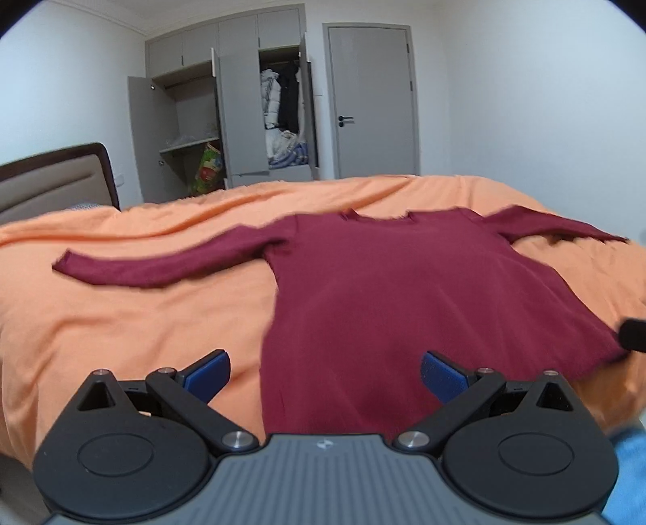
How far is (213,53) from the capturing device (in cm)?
198.1

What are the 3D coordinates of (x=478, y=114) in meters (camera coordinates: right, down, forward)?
(1.338, -1.421, 2.108)

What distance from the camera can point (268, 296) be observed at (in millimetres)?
358

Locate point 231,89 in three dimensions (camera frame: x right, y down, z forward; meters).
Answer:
(-0.944, -1.857, 2.456)

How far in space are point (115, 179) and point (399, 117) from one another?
2.79 m

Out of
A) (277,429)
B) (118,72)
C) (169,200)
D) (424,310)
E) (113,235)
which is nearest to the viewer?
(277,429)

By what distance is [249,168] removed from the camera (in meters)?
2.83

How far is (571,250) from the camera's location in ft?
1.34

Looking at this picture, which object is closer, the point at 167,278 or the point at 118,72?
the point at 167,278

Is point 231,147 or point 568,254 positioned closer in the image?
point 568,254

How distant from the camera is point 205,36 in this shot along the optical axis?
2.15 meters

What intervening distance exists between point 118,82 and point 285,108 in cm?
175.0

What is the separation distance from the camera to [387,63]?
2413 mm

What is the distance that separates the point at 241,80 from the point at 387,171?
178.5 centimetres

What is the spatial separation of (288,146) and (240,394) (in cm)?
294.3

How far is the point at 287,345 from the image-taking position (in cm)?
25.0

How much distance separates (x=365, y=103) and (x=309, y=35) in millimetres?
937

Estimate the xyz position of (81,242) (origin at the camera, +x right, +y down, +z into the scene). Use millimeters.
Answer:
(-491, -68, 450)

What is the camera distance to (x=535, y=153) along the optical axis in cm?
154.9

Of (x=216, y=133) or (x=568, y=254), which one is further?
(x=216, y=133)

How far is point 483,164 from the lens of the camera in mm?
2254

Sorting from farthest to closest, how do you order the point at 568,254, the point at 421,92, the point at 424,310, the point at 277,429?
the point at 421,92, the point at 568,254, the point at 424,310, the point at 277,429

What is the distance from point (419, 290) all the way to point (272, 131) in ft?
9.59
